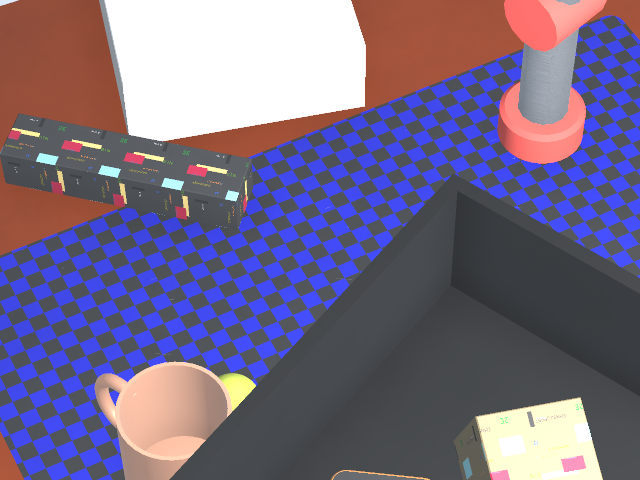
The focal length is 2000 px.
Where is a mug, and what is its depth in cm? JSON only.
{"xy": [163, 416], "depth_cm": 145.3}
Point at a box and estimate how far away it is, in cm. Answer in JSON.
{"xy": [127, 171], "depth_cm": 159.0}
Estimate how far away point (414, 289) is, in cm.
149.8
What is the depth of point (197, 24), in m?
1.638
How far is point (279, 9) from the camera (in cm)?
164.7
